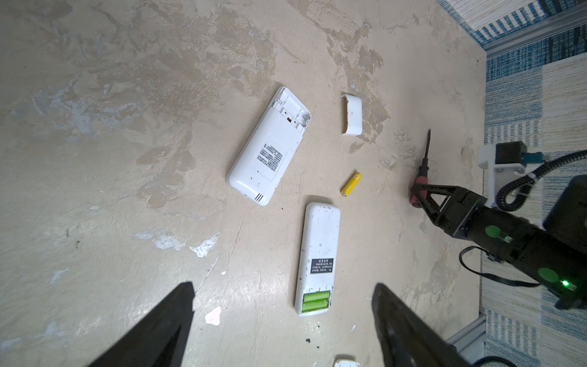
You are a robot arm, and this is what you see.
To bring the tool in line with the yellow battery, nudge it right.
The gap from the gripper tips to the red-handled screwdriver is around 39.8cm.
The camera is separated from the yellow battery by 30.6cm.
